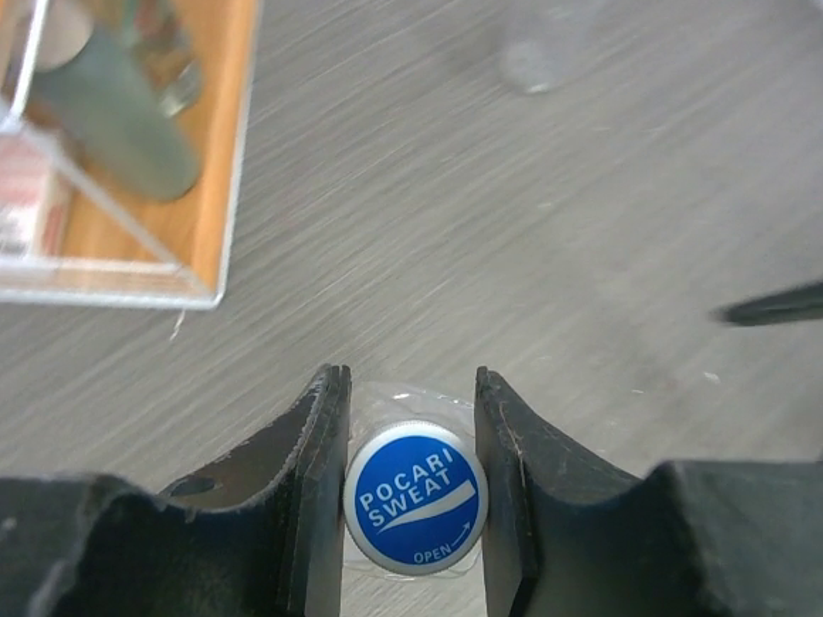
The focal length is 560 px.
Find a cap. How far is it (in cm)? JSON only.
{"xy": [415, 490], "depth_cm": 10.8}
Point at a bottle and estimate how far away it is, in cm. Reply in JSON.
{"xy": [92, 87], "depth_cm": 31.8}
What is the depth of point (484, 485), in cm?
11.0
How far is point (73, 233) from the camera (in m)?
0.426
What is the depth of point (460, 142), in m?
0.480
